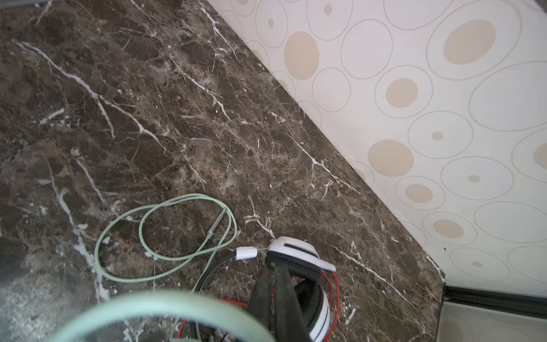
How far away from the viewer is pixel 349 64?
432 mm

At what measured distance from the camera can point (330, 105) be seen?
515 millimetres

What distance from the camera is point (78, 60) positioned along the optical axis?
1.215 feet

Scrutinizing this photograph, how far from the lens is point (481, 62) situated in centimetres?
30.6

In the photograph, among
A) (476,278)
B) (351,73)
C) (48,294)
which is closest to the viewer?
(48,294)

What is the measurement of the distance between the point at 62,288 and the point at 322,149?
55.2 cm

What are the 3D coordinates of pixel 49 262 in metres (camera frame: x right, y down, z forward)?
(-0.310, 0.122, 0.265)

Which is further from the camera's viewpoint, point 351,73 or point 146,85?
point 351,73

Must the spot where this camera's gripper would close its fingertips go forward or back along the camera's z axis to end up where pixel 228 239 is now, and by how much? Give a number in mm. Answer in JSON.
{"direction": "forward", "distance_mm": 271}

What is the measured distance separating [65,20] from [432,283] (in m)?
1.047

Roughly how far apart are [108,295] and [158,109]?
31.3 cm

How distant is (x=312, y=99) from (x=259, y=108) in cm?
15.5

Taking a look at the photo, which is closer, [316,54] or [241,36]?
[316,54]

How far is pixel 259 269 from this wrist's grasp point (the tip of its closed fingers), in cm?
30.5

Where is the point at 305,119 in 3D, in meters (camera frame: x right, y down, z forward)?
(0.095, -0.132, 0.556)

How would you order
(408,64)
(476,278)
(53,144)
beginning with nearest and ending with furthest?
(53,144), (408,64), (476,278)

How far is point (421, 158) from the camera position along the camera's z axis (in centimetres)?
44.3

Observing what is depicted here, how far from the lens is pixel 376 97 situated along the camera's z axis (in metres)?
0.434

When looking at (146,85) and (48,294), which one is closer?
(48,294)

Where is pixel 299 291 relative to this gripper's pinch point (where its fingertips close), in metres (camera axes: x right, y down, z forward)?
(0.048, 0.156, 0.250)

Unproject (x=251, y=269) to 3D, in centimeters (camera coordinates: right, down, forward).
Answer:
(-4.1, 17.9, 36.4)

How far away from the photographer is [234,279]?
347mm

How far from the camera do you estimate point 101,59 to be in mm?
388

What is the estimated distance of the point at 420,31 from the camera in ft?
1.085

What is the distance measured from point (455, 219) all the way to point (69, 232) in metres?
0.769

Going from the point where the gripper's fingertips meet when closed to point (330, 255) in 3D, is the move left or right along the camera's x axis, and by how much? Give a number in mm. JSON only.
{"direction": "right", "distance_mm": 131}

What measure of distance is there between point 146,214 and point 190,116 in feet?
0.683
